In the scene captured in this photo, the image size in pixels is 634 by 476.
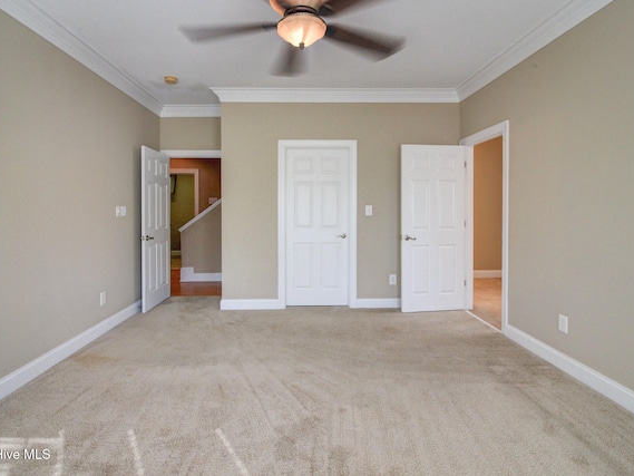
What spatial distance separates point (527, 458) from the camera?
1767 millimetres

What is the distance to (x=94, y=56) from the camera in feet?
10.5

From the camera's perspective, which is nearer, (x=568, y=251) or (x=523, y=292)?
(x=568, y=251)

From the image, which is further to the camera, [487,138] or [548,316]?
[487,138]

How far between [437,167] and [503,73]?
1145 mm

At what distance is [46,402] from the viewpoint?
7.24 ft

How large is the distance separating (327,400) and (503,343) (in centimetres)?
194

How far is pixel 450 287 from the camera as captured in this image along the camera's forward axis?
4.39 metres

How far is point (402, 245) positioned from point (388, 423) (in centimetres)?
249

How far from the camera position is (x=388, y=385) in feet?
8.22

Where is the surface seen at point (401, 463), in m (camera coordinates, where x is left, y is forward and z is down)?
(-0.40, 1.72, 1.07)

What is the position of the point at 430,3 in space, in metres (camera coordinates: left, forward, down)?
(-0.79, 2.55, -1.64)

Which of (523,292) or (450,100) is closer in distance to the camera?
(523,292)

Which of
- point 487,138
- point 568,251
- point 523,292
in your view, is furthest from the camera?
point 487,138

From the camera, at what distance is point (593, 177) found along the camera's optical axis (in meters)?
2.51

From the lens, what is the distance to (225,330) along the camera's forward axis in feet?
12.0

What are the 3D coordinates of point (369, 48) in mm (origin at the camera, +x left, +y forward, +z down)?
(-397, 2769, -1448)

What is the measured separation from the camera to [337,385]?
250cm

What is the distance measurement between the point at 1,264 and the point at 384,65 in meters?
3.56

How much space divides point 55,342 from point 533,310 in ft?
13.0

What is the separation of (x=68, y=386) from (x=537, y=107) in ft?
13.7

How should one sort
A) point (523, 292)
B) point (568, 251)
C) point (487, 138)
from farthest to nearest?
point (487, 138), point (523, 292), point (568, 251)

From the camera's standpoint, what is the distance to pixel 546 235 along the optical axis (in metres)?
2.97
